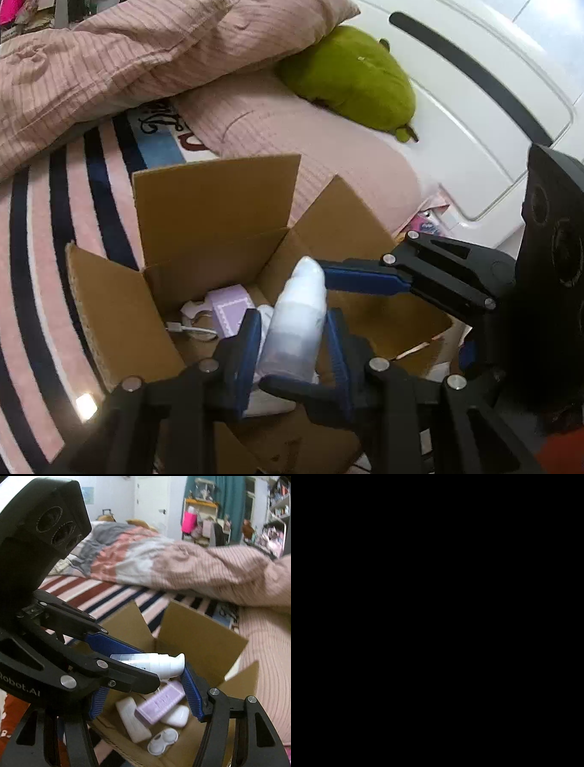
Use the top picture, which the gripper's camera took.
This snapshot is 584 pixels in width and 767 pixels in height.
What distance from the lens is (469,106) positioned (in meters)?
0.46

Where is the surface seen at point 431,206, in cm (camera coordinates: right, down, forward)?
(32.2, -7.4, 54.5)

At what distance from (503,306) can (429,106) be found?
601mm

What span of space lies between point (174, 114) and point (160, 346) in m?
0.47

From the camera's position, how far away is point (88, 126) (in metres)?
0.33

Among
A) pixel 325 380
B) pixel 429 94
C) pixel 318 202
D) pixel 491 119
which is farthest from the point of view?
pixel 429 94

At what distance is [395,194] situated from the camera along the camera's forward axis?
0.39m

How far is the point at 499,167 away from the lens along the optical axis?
1.471ft

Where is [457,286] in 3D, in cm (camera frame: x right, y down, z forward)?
(8.4, 2.4, 11.2)

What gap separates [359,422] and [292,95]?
0.59 meters

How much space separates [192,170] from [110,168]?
0.28 m

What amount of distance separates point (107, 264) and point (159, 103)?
0.47 m

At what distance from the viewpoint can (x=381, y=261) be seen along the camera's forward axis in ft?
0.43

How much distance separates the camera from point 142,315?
12.6 cm

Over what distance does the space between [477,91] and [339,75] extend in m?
0.34

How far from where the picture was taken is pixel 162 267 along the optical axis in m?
0.17

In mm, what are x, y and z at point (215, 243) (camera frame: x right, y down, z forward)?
(-57, 5, 193)

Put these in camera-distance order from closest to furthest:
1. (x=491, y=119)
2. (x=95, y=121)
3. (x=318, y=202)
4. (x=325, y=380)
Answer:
(x=318, y=202), (x=325, y=380), (x=95, y=121), (x=491, y=119)

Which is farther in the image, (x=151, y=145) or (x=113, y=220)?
(x=151, y=145)

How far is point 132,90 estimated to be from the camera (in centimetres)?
31.7

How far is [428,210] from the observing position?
54.9 centimetres

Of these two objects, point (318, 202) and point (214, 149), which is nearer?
point (318, 202)

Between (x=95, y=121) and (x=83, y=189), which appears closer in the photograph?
(x=83, y=189)
